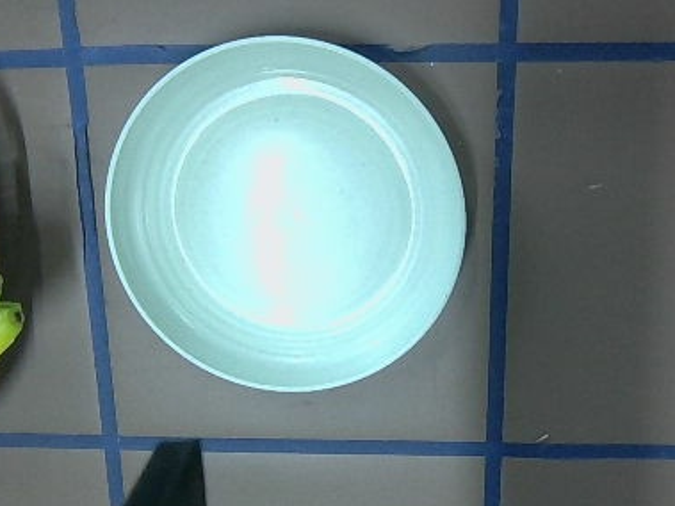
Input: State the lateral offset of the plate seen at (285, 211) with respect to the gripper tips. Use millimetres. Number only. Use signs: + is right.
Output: -80
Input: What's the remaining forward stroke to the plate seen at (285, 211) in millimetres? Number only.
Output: 316
